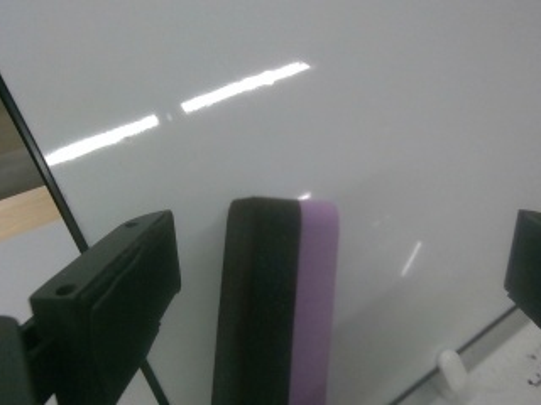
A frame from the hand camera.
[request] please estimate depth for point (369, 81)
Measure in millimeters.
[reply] 173 mm.
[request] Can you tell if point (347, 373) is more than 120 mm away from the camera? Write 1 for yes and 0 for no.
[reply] 1
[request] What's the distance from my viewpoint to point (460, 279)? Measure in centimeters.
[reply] 18.4 cm.
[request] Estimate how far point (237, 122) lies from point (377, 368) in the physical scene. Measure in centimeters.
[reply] 13.0 cm.
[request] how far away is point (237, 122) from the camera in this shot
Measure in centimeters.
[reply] 15.4 cm.
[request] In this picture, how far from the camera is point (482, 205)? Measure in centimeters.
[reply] 19.0 cm.
